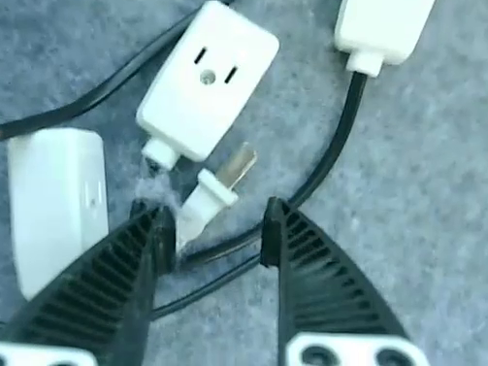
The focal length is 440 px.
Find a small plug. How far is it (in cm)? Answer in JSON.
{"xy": [213, 195], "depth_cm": 13.8}
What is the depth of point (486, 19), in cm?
17.8
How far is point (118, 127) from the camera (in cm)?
15.7
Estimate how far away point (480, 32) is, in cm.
17.7
